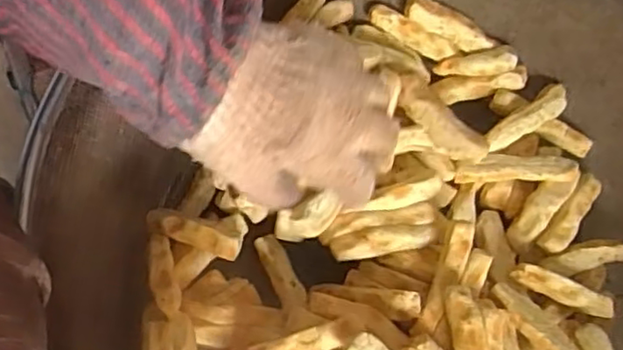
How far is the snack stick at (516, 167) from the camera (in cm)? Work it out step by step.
Opposite edges: (455, 172), (578, 166)
Real span ~ 8.7 cm
Apparent span = sqrt((578 - 455)**2 + (172 - 166)**2) = 123 px
Focal length ~ 630 px
Depth = focal length * real span / apparent span = 630 * 8.7 / 123 = 44.6 cm
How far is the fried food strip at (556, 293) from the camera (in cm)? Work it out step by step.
Opposite edges: (514, 268), (614, 314)
Real span ~ 7.3 cm
Apparent span = sqrt((614 - 514)**2 + (314 - 268)**2) = 110 px
Depth = focal length * real span / apparent span = 630 * 7.3 / 110 = 41.8 cm
